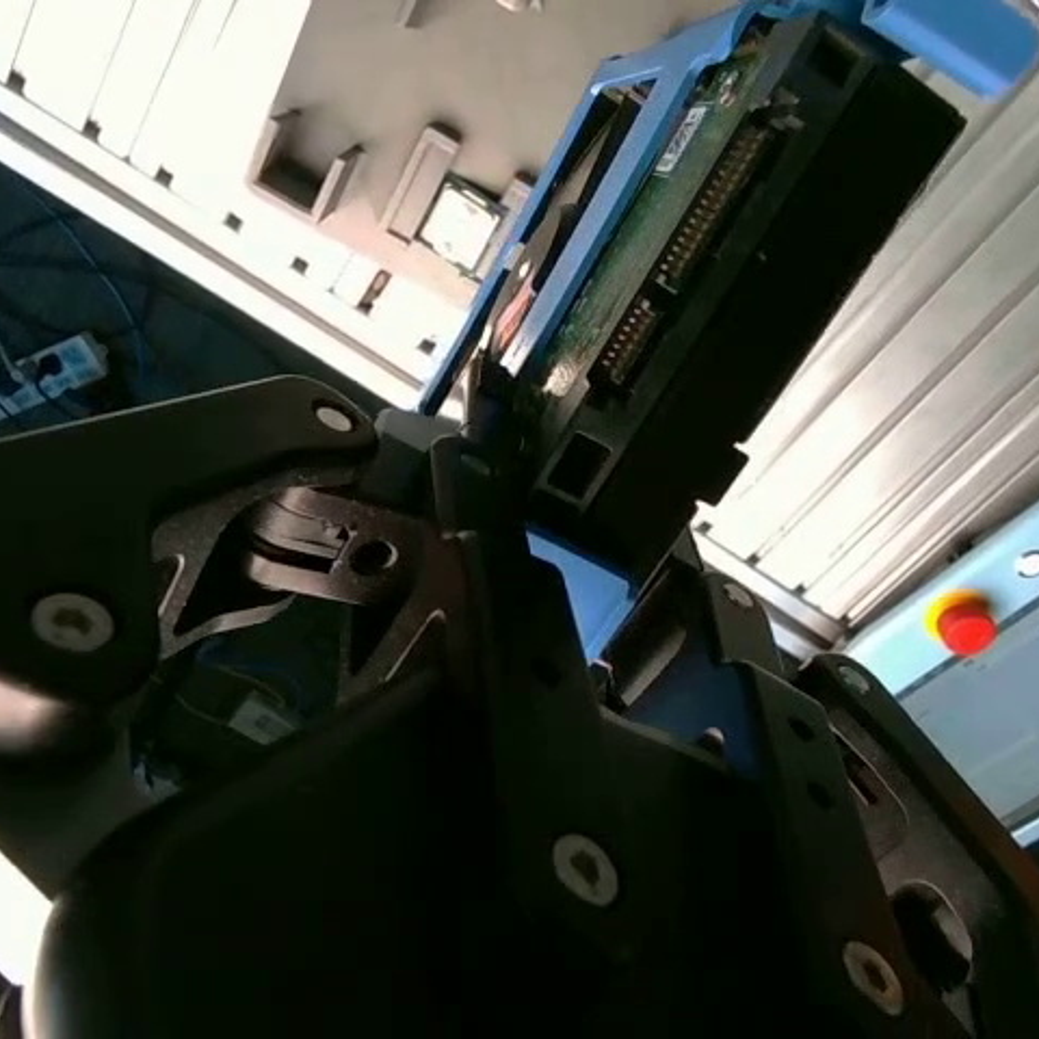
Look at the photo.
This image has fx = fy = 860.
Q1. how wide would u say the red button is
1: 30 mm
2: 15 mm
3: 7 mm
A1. 1: 30 mm

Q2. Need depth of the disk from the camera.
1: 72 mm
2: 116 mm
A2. 2: 116 mm

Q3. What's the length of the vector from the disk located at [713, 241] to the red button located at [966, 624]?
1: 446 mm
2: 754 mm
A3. 1: 446 mm

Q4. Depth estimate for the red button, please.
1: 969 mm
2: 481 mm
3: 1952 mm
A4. 2: 481 mm

